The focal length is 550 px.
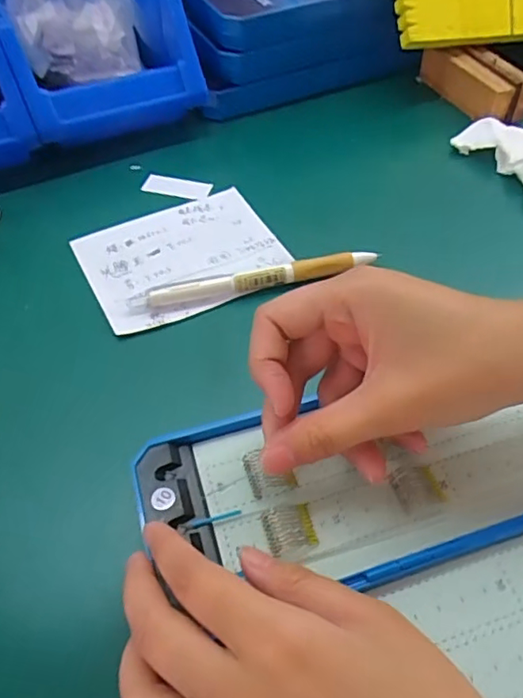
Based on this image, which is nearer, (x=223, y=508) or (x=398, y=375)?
(x=398, y=375)

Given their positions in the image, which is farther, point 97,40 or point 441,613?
point 97,40

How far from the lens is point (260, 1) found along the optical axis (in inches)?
16.64

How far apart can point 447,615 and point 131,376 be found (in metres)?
0.19

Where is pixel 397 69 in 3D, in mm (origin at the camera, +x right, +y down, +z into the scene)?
(118, -238, 488)

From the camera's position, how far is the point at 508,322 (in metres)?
0.21

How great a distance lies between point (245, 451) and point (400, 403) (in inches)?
3.24

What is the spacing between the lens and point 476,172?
41.3 cm

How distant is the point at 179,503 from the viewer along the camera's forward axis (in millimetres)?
236

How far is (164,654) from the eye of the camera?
0.17m

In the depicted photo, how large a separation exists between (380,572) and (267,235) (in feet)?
0.73

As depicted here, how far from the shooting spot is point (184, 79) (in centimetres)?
41.3

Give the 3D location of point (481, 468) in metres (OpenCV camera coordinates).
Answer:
(0.101, 0.055, 0.247)

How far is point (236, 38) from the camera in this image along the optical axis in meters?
0.42

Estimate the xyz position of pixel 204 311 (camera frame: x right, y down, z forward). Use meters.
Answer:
(-0.032, -0.020, 0.321)

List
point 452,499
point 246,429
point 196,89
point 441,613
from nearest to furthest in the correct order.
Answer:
point 441,613
point 452,499
point 246,429
point 196,89

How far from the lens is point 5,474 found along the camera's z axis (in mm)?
263

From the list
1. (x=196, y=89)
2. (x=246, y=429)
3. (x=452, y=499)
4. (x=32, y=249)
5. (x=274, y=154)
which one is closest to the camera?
(x=452, y=499)

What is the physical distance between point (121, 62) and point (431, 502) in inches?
15.17

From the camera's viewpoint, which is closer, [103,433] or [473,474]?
[473,474]

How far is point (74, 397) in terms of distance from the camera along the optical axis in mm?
290

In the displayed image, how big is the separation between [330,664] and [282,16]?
42.1 cm

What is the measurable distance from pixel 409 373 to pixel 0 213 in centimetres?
30.5
